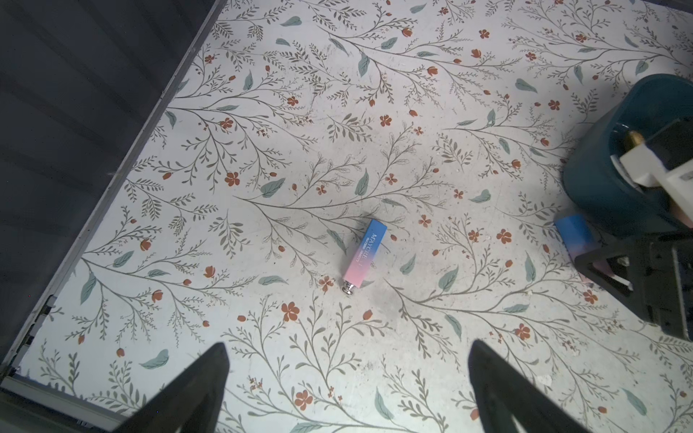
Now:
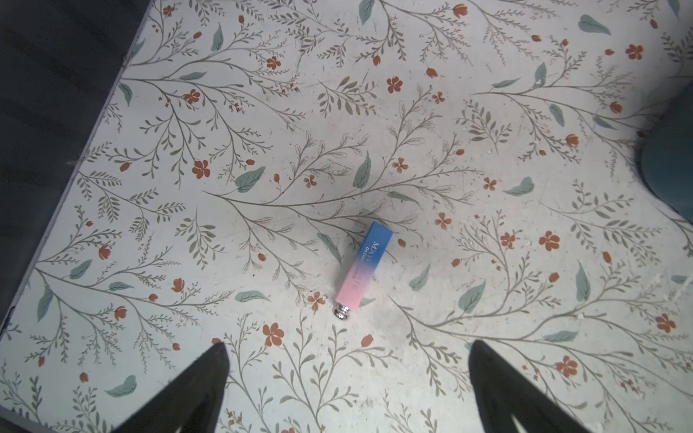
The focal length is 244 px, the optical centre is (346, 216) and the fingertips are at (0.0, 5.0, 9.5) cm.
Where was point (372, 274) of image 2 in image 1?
[371, 262]
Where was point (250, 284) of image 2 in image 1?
[271, 270]
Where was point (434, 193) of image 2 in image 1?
[417, 200]
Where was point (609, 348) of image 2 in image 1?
[552, 316]
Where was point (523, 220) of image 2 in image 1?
[484, 220]
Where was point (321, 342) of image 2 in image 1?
[330, 316]
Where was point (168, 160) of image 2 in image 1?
[204, 171]
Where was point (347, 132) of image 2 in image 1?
[350, 153]
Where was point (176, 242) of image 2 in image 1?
[209, 236]
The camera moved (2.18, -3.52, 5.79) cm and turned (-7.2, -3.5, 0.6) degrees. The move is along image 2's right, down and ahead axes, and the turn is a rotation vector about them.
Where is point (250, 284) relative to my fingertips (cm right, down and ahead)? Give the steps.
Match in image 1: (271, 270)
Lens distortion: small
With the camera's turn undone = (271, 270) rotated by (7.2, 3.5, -0.6) degrees = (289, 239)
Shift in y = 239 - 284 = -45 px
Pixels from centre = 239 - 216 = 23 px
Depth = (focal length * move down - pixels from centre * move ahead) / shift = (244 * (-3.52) - 23 * 5.79) / (-45) = (-858.88 - 133.17) / (-45) = -992.05 / (-45) = 22.0 cm
Right of the camera: about -8.6 cm
Down from the camera: about 5.8 cm
Offset = (right, down, depth) - fingertips = (-8.6, 5.8, 22.0) - (0.0, 5.0, 9.5) = (-8.6, 0.8, 12.5) cm
Would closing now pinch that exact spot? no
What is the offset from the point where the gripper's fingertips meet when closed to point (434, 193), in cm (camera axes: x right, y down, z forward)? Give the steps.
Match in image 1: (417, 200)
Lens distortion: small
With the camera's turn undone = (417, 200) rotated by (7.2, 3.5, -0.6) degrees = (435, 167)
Shift in y = 167 - 193 = -26 px
Pixels from centre = 167 - 216 = -49 px
Depth = (focal length * move down - pixels from centre * move ahead) / shift = (244 * (-3.52) - (-49) * 5.79) / (-26) = (-858.88 - (-283.71)) / (-26) = -575.17 / (-26) = 22.1 cm
Right of the camera: about 8.0 cm
Down from the camera: about -1.9 cm
Offset = (right, down, depth) - fingertips = (8.0, -1.9, 22.1) - (0.0, 5.0, 9.5) = (8.0, -6.9, 12.6) cm
Would closing now pinch that exact spot? no
